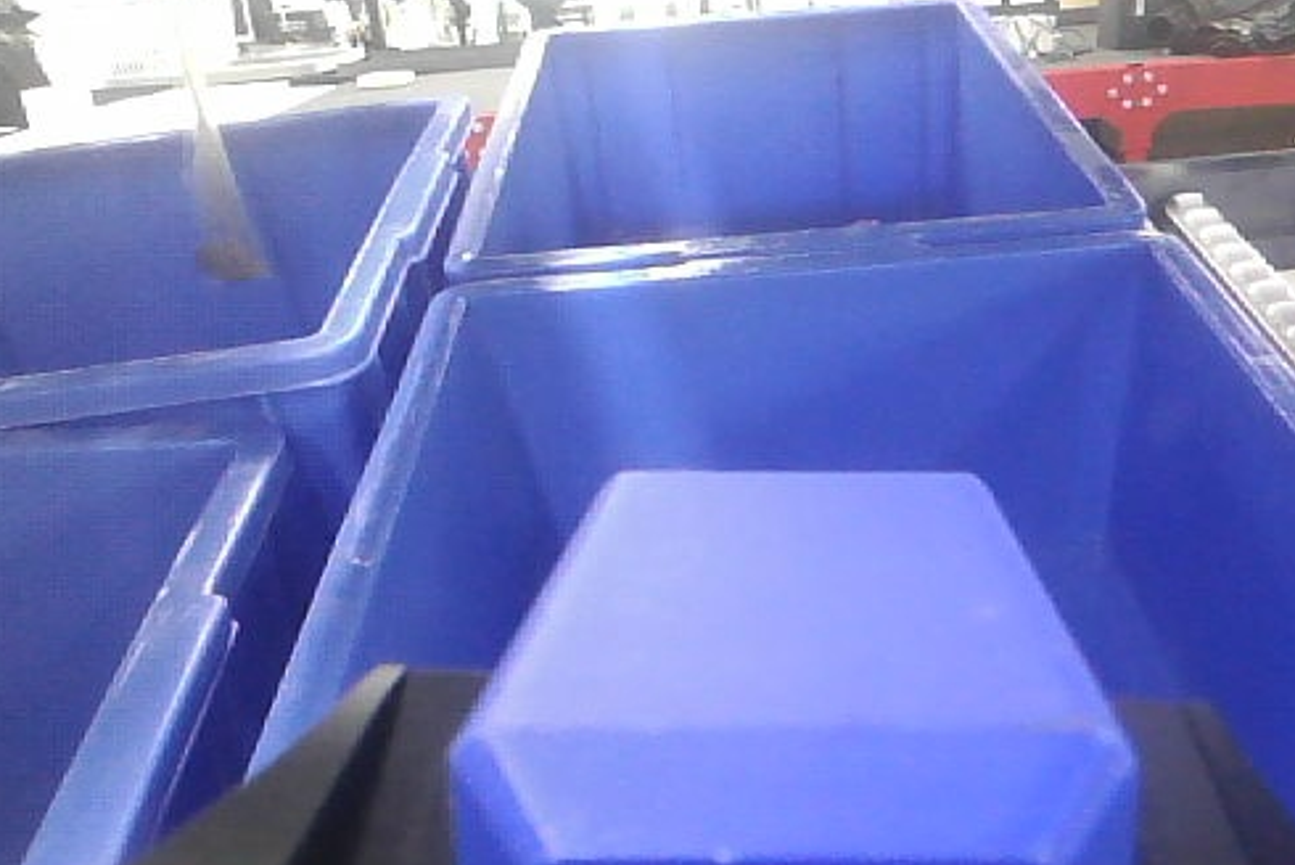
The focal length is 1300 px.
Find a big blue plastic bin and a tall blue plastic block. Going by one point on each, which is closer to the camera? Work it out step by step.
Big blue plastic bin: at (128, 580), depth ≈ 53.8 cm
Tall blue plastic block: at (796, 765), depth ≈ 7.7 cm
Depths: 7.7 < 53.8
Closer: tall blue plastic block
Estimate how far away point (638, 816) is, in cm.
7.3
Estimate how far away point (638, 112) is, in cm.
100.5
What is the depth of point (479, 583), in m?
0.551
